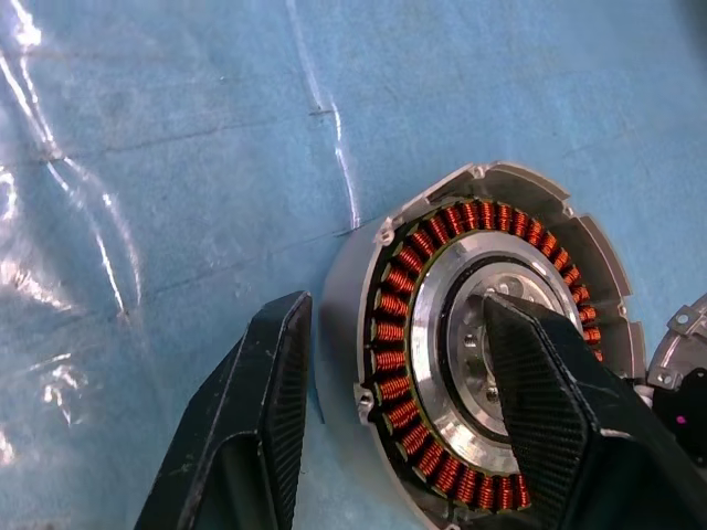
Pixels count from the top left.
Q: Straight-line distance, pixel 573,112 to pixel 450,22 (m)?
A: About 0.076 m.
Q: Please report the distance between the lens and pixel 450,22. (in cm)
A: Pixel 450,22 sits about 17.0 cm away.
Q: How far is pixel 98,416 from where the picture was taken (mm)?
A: Around 92 mm.
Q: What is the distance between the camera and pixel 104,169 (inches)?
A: That's 4.0 in.
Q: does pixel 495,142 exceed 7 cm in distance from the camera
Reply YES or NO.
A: YES
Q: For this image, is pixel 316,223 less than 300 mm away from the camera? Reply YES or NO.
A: YES
